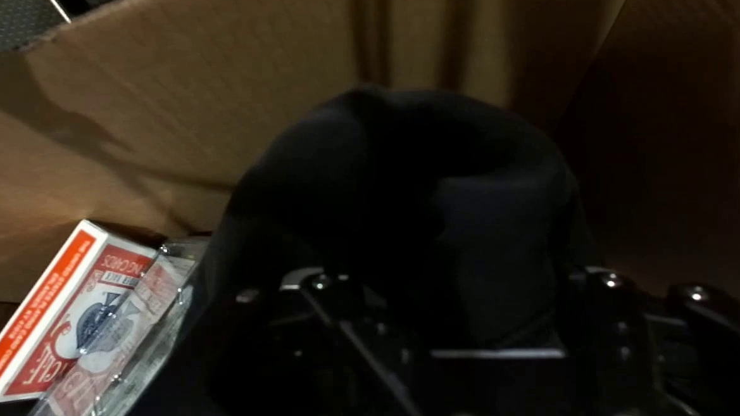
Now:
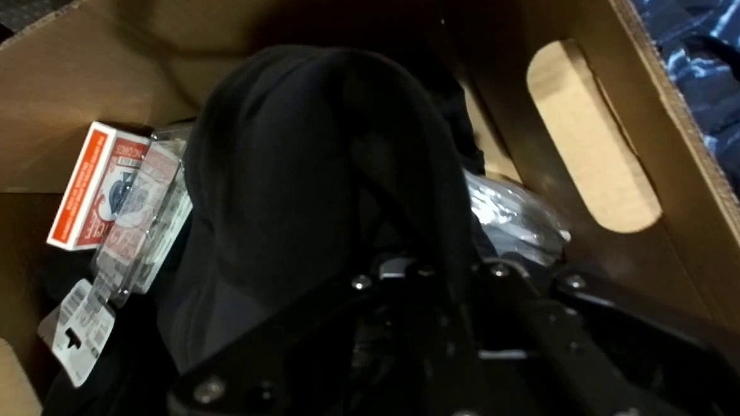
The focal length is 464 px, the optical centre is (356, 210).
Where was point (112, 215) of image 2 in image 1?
[77, 351]
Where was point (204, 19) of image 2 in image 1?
[252, 96]
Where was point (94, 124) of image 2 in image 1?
[82, 223]
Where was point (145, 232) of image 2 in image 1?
[99, 397]
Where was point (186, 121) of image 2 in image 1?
[208, 234]
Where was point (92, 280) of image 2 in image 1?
out of view
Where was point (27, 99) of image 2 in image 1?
out of view
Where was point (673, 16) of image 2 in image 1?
out of view
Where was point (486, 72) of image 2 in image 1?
[619, 221]
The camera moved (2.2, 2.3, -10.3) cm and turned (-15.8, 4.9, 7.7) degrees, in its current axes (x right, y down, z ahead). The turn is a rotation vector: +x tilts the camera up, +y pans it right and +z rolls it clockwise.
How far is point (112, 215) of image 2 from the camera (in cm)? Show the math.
In image 1: (77, 351)
Lens distortion: small
Without the rotation = (77, 351) rotated by (15.8, -4.9, -7.7) degrees = (51, 261)
Shift in x = 51 - 112 = -61 px
Pixels from centre = 51 - 356 = -305 px
Depth = (focal length × move right - pixels from centre × move ahead) / shift = (464 × 2.2 - (-305) × (-10.3)) / (-61) = (1020.8 - 3141.5) / (-61) = -2120.7 / (-61) = 34.8 cm
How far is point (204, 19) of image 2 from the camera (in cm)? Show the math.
In image 1: (252, 96)
Lens distortion: small
Without the rotation = (252, 96) rotated by (15.8, -4.9, -7.7) degrees = (169, -38)
Shift in y = -38 - 19 = -57 px
Pixels from centre = -38 - 210 = -248 px
Depth = (focal length × move down - pixels from centre × move ahead) / shift = (464 × 2.3 - (-248) × (-10.3)) / (-57) = (1067.2 - 2554.4) / (-57) = -1487.2 / (-57) = 26.1 cm
